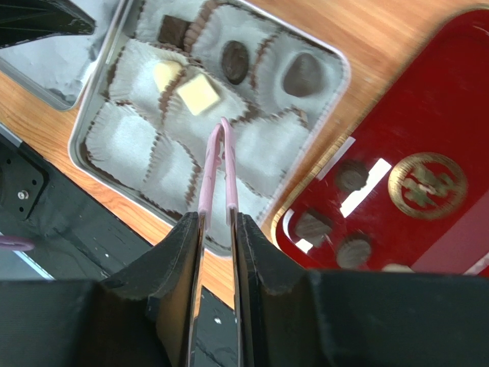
the red tray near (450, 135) range from camera - 0.260 m
the red tray lateral side relative to the gripper - right
